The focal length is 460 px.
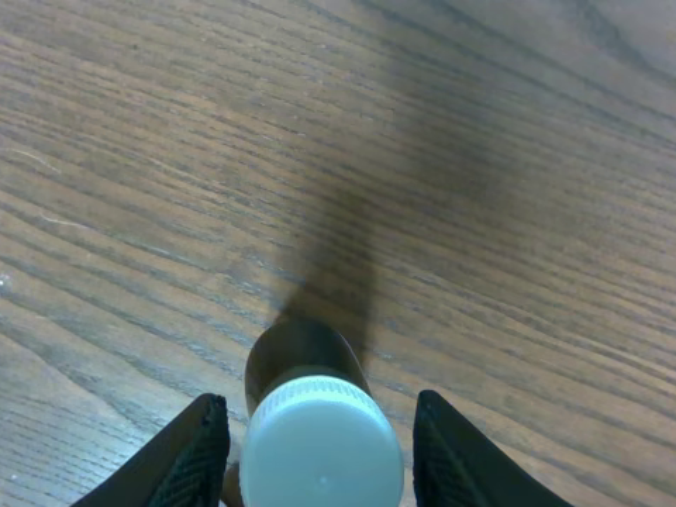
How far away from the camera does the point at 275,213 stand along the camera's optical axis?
7.74 inches

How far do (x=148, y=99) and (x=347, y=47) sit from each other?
93mm

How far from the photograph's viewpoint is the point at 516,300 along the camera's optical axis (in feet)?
0.662

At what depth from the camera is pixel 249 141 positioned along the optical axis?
0.654 ft

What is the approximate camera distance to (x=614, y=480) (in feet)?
0.643

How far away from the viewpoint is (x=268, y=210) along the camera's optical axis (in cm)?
19.6

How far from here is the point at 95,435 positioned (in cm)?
17.8

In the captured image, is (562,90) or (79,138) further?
(562,90)

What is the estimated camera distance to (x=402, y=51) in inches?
8.33

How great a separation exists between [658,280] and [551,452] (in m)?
0.089

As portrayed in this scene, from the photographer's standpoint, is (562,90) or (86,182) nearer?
(86,182)

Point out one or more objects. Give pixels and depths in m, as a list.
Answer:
- white cap (320, 449): 0.078 m

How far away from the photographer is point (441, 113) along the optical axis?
8.25 inches

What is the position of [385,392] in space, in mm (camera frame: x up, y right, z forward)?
(-58, 19, 191)

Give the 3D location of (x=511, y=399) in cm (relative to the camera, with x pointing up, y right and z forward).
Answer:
(-6.1, 7.3, 19.6)

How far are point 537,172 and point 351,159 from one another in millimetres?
84
